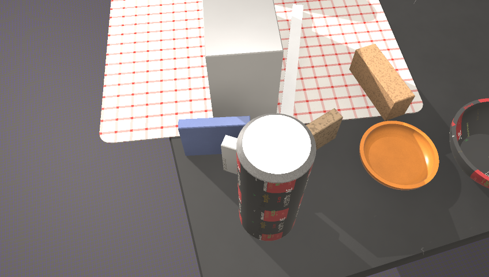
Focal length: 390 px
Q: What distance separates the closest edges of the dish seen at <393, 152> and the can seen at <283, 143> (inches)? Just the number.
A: 3.1
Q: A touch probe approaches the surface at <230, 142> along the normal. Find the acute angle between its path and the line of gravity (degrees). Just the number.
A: 0
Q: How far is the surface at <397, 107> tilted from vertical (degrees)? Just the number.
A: 0
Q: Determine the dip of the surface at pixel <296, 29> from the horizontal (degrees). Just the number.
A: 0
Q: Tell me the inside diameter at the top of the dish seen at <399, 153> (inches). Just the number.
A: 2.7
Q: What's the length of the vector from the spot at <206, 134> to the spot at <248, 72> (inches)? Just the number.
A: 2.8
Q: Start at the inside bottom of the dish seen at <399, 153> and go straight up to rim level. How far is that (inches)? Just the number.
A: 0.5
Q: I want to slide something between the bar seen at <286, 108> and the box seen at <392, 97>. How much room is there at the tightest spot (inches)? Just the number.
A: 2.4
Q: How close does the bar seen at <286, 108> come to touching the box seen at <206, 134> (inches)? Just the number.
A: 1.2
